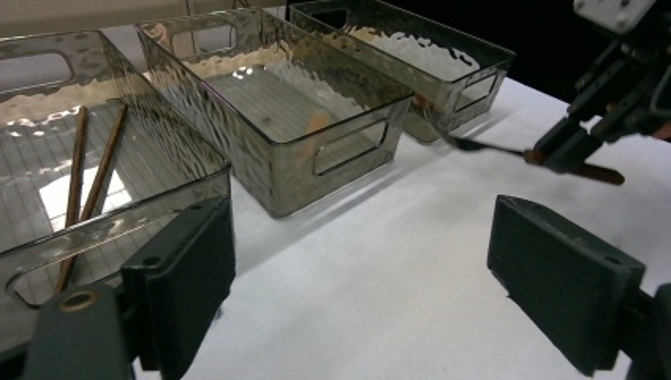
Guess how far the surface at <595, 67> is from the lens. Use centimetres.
The camera is 27.8cm from the surface at <595, 67>.
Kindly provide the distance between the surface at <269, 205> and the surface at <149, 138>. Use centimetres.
Roughly 15.3cm in a straight line.
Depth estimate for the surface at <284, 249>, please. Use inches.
Somewhere near 10.3in.
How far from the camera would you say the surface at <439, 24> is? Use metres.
Maybe 0.469m.
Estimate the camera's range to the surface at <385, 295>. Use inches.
9.5in, roughly.
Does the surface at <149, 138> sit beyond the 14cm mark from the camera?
yes
